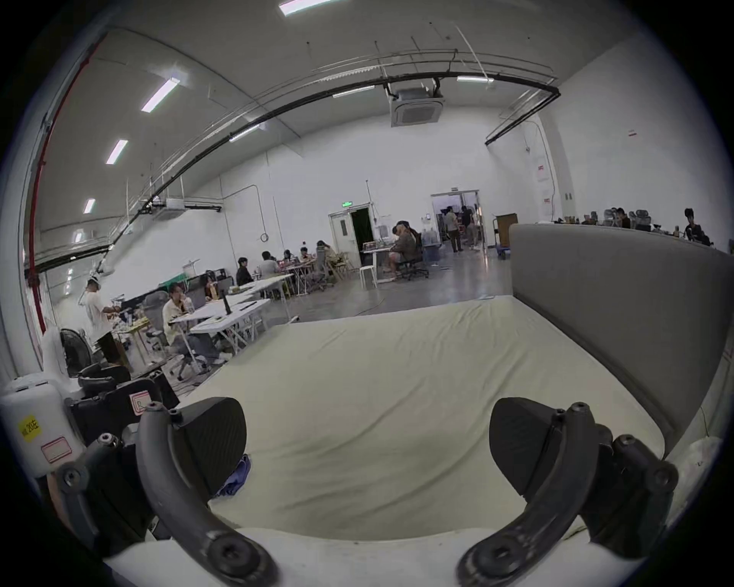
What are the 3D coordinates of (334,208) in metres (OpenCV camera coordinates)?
(-1.114, -2.918, 7.023)

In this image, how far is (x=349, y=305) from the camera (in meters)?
3.726

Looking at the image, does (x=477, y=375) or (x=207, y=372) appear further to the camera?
(x=207, y=372)

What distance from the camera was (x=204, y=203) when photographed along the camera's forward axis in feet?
22.817

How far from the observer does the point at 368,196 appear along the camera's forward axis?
677.4 centimetres

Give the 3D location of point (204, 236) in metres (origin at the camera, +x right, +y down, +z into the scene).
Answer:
(-7.421, -2.622, 7.912)

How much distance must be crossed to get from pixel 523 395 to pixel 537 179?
8.611 meters

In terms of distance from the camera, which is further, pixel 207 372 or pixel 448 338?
pixel 207 372

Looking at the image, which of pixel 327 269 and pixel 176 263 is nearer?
pixel 327 269

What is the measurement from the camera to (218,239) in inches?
309.03

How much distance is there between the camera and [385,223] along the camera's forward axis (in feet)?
22.809

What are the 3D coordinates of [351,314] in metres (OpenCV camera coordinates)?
(-0.226, 0.309, 3.253)

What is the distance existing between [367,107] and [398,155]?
6.401ft

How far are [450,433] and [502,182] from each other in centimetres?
821.2

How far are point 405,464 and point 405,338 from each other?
28.97 inches

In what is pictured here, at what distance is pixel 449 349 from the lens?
3.104 feet

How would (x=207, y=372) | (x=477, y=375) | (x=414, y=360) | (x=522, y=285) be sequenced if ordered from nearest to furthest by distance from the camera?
(x=477, y=375) → (x=414, y=360) → (x=522, y=285) → (x=207, y=372)

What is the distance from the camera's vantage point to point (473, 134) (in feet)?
18.412

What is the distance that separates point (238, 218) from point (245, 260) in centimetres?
386.8

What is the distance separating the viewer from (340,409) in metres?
0.717

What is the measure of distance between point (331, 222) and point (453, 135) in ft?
17.439

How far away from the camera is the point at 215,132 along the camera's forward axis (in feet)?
9.531

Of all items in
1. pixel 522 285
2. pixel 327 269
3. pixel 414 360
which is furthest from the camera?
pixel 327 269
